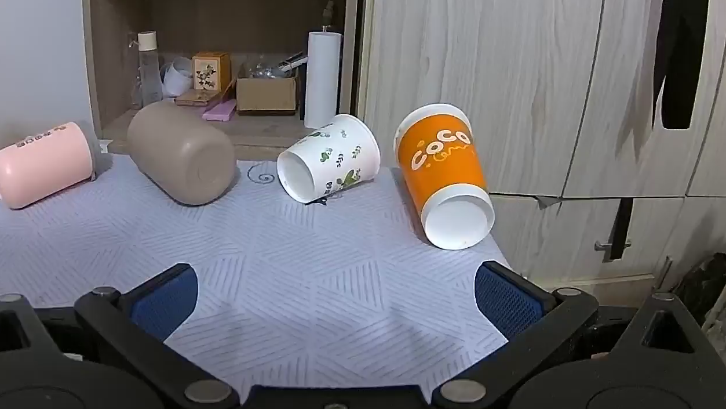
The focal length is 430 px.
direction to move the pink cup at (38, 166) to reach the orange cup at (434, 145), left or right: right
Considering only the image's vertical axis, the way the grey cloth at (338, 292) lies from the orange cup at (434, 145) is down.
In image terms, the vertical direction the white paper cup at (340, 155) must move to reach the grey cloth at (338, 292) is down.
The displacement taking the white paper cup at (340, 155) to the pink cup at (38, 166), expressed in the camera's left/right, up/down and forward/back, is 0.29 meters left, 0.01 meters down and 0.06 meters back.
The grey cloth at (338, 292) is placed, relative to the pink cup at (38, 166), to the right in this shot.
